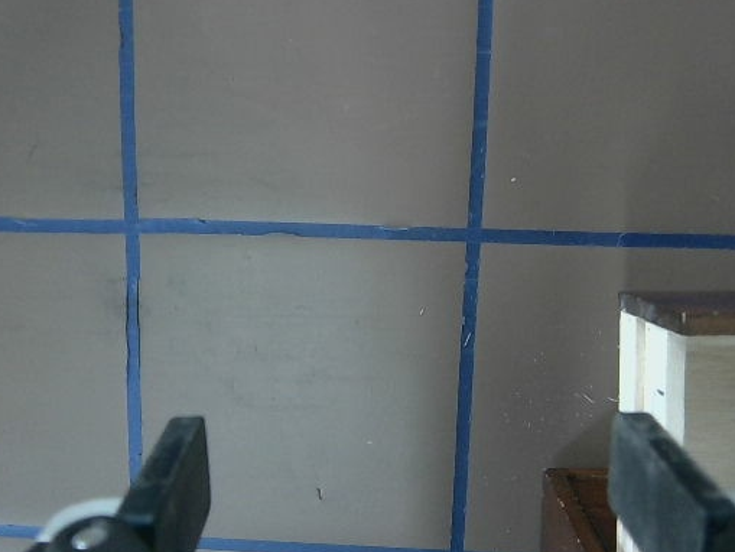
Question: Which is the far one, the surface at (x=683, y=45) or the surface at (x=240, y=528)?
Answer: the surface at (x=240, y=528)

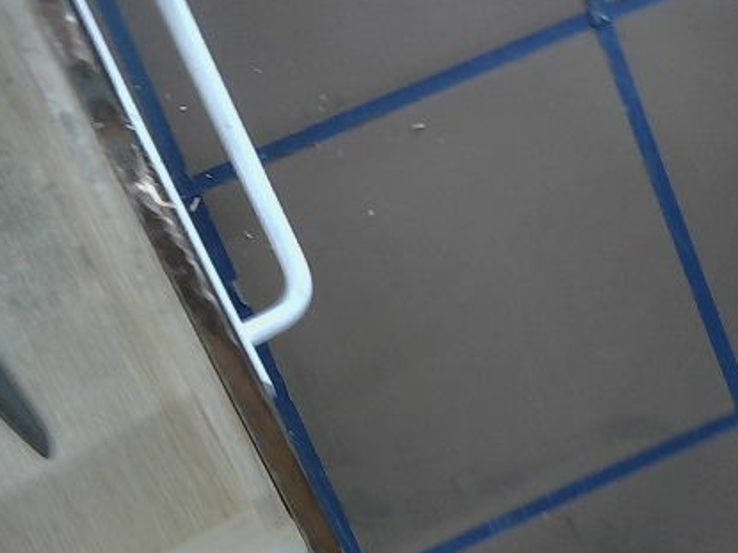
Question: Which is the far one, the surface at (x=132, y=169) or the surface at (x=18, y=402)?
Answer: the surface at (x=18, y=402)

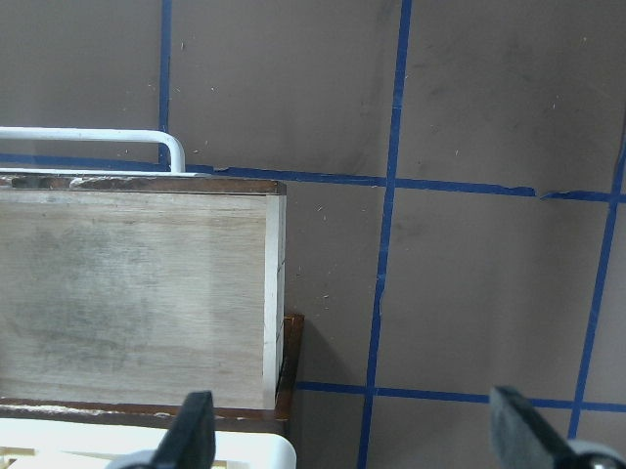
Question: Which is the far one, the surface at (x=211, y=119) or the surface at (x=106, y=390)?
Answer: the surface at (x=211, y=119)

